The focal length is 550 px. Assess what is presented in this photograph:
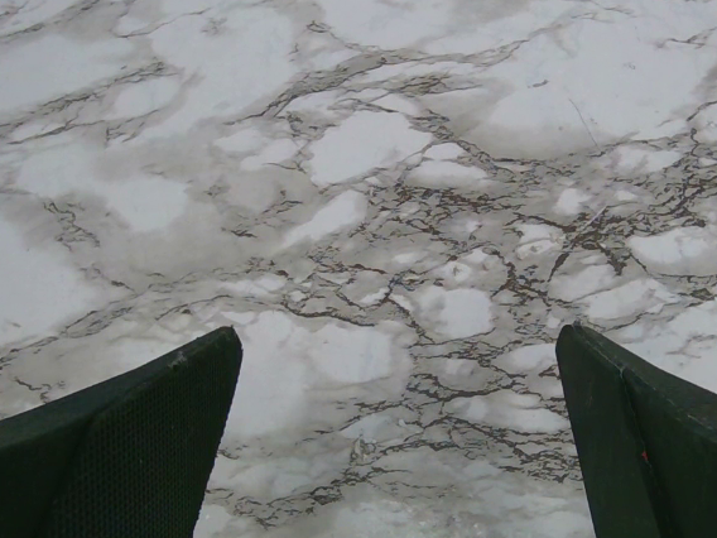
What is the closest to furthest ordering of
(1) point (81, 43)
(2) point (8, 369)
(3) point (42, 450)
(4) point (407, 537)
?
(3) point (42, 450) → (4) point (407, 537) → (2) point (8, 369) → (1) point (81, 43)

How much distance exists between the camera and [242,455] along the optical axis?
194 millimetres

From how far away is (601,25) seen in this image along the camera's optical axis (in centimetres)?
27.3

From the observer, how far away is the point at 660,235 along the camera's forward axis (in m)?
0.207

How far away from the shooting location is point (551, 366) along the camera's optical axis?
0.620 feet

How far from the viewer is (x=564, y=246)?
212 millimetres

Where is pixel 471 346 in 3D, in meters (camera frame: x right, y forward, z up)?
(0.042, 0.199, -0.029)

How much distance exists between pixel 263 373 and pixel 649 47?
0.242m

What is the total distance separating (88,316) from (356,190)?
0.121 meters

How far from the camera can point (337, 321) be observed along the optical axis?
0.214 m

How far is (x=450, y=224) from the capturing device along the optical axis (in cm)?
22.7

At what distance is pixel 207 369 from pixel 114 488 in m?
0.041

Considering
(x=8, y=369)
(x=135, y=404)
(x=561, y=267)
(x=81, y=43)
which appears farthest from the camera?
(x=81, y=43)

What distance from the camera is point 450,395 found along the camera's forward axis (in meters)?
0.191

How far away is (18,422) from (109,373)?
0.137 meters

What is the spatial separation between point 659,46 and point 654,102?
42mm

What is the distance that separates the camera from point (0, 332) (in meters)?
0.238

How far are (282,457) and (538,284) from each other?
4.44 inches

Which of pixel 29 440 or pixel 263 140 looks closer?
pixel 29 440

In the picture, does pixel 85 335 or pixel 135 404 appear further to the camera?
pixel 85 335

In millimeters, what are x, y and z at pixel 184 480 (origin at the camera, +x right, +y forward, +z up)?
(-36, 119, -44)

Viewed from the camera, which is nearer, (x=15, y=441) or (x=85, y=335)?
(x=15, y=441)

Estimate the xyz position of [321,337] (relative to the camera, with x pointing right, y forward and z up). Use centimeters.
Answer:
(-1.3, 21.1, -2.6)
